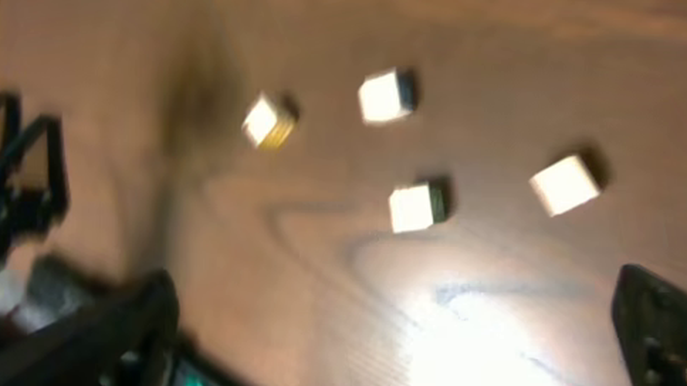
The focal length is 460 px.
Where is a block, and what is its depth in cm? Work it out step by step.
Location: (565, 186)
Edge pixels: (541, 199), (588, 173)
Size in the image = √((588 - 541)² + (199 - 173)²) = 54 px
True size ≈ 3.5 cm
Depth = focal length · true size / size in the image = 460 · 3.5 / 54 = 29.8 cm
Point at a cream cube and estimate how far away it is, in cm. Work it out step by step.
Location: (416, 202)
Edge pixels: (391, 212), (444, 203)
Size in the image = √((444 - 391)² + (212 - 203)²) = 54 px
True size ≈ 4.3 cm
Depth = focal length · true size / size in the image = 460 · 4.3 / 54 = 36.6 cm
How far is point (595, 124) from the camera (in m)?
0.329
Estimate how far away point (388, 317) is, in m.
0.387
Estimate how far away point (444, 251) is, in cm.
37.1
